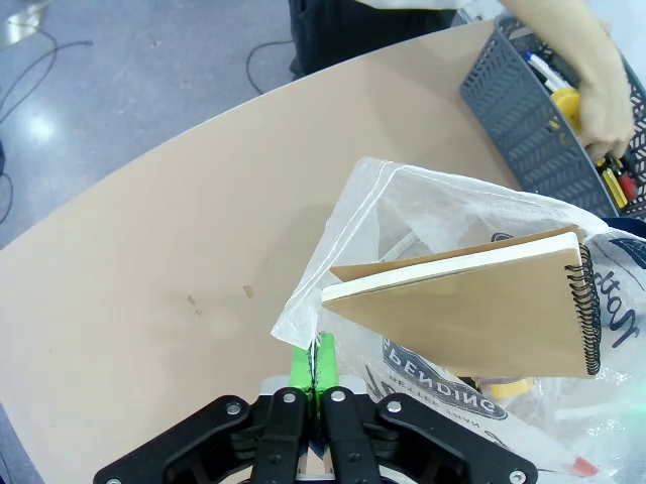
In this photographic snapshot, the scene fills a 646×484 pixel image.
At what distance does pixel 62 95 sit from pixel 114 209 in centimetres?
156.5

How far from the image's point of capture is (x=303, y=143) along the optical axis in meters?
0.39

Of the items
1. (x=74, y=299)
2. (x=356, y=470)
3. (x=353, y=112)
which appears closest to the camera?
(x=356, y=470)

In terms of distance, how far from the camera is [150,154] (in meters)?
0.37

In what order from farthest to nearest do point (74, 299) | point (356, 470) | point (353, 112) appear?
point (353, 112), point (74, 299), point (356, 470)

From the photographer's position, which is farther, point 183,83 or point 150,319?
point 183,83

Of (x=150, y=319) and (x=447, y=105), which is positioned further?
(x=447, y=105)

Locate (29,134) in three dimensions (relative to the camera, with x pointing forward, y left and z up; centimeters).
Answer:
(130.8, 136.4, 55.0)

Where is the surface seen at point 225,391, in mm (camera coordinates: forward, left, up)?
(337, 89, -141)

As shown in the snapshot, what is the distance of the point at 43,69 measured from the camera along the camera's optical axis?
1.36 metres

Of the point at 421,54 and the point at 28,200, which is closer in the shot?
the point at 421,54

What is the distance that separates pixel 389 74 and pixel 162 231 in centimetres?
32.6

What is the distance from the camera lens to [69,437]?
12.08 inches

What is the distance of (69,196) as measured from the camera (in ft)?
4.19

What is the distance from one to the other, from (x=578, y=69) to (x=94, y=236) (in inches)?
20.38

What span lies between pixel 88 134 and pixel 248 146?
1364 mm

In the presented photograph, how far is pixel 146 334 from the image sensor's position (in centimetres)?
33.9

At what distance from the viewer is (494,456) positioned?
0.240 ft

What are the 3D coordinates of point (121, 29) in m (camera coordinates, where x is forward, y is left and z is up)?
(1.417, 0.968, 1.102)

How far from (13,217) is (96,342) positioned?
1.48 metres

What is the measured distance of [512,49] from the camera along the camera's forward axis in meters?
0.26

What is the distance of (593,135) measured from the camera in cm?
27.0

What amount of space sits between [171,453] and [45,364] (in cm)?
36.9
